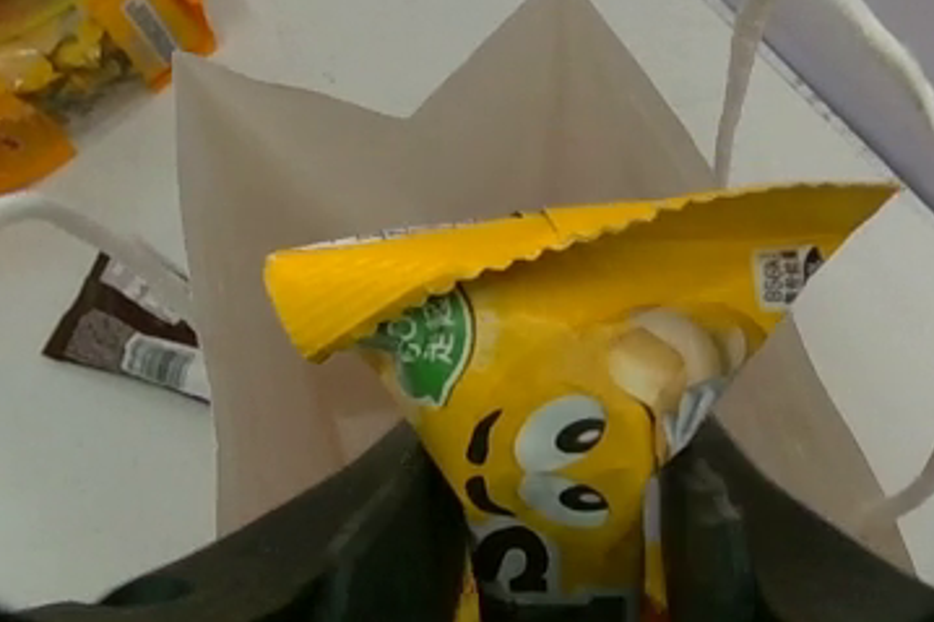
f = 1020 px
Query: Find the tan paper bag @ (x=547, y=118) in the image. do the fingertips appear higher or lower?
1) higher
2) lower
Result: 2
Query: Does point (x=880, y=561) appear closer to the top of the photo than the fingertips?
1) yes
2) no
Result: 2
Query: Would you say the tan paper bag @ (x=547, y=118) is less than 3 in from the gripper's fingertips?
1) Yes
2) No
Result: 2
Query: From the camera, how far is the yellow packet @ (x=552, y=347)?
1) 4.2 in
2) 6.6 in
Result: 1
